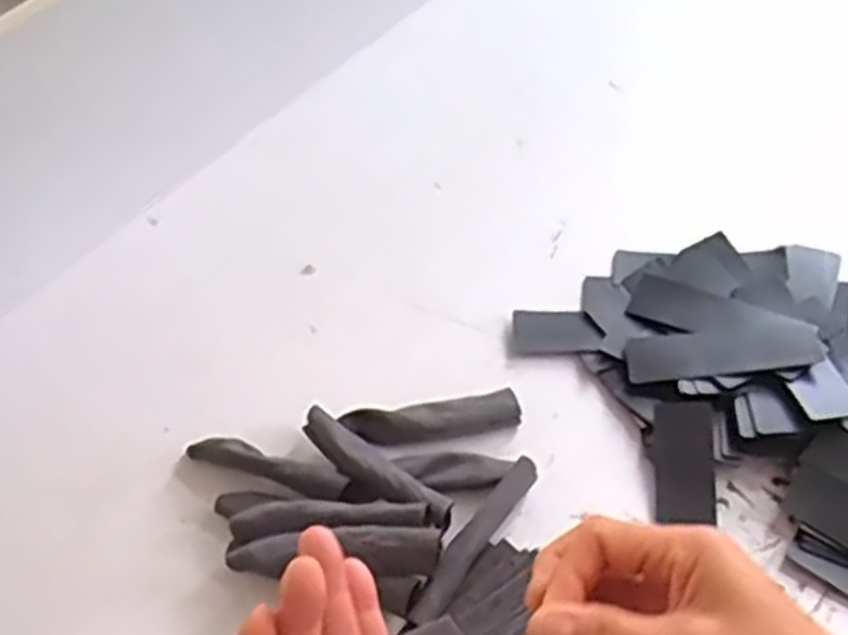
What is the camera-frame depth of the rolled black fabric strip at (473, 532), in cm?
66.5
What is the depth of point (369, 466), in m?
0.678
